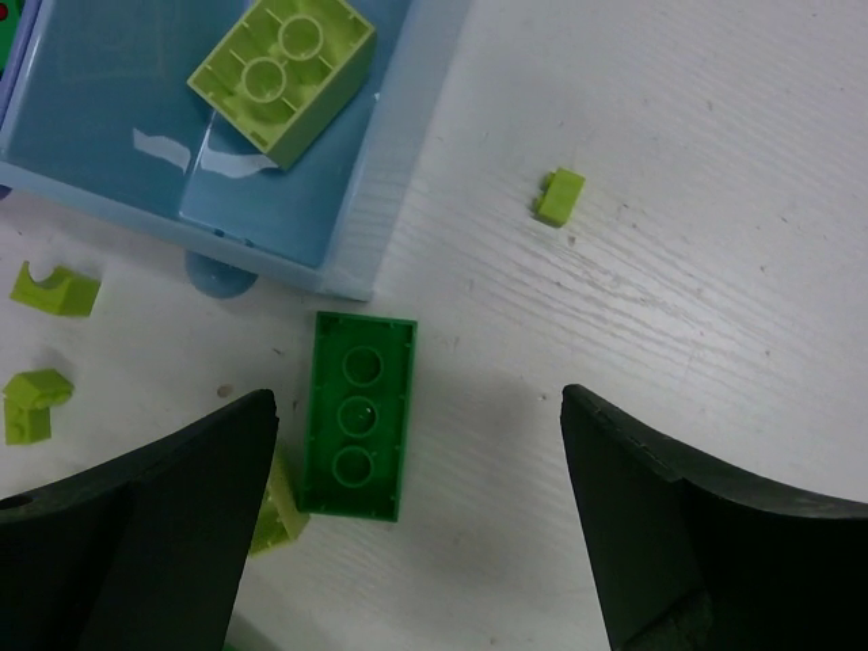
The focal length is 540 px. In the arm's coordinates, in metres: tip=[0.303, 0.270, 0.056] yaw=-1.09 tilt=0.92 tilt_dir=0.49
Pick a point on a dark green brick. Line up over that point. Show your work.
Dark green brick: at (358, 414)
Spot straight below the gripper: (422, 391)
Error right in the picture ≈ -0.021 m
Error up in the picture ≈ -0.007 m
Picture right, in the arm's axes = (cos(yaw), sin(yaw)) = (cos(-1.09), sin(-1.09)) = (0.462, -0.887)
Picture up, in the arm's axes = (-sin(yaw), cos(yaw)) = (0.887, 0.462)
Move = error right * picture right + error up * picture up = -0.021 * (0.462, -0.887) + (-0.007) * (0.887, 0.462) = (-0.016, 0.015) m
New position = tip + move = (0.303, 0.270) + (-0.016, 0.015) = (0.287, 0.285) m
Length of the move = sqrt((-0.016)^2 + 0.015^2) = 0.022 m
Already lined up (within 0.02 m)? 0.022 >= 0.02, so no
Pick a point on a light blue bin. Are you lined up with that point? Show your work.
Light blue bin: at (82, 122)
Spot straight below the gripper: (422, 391)
Error right in the picture ≈ -0.078 m
Error up in the picture ≈ 0.068 m
Picture right, in the arm's axes = (cos(yaw), sin(yaw)) = (cos(-1.09), sin(-1.09)) = (0.462, -0.887)
Picture up, in the arm's axes = (-sin(yaw), cos(yaw)) = (0.887, 0.462)
Move = error right * picture right + error up * picture up = -0.078 * (0.462, -0.887) + 0.068 * (0.887, 0.462) = (0.024, 0.101) m
New position = tip + move = (0.303, 0.270) + (0.024, 0.101) = (0.327, 0.371) m
Length of the move = sqrt(0.024^2 + 0.101^2) = 0.104 m
Lined up (within 0.02 m)? 0.104 >= 0.02, so no
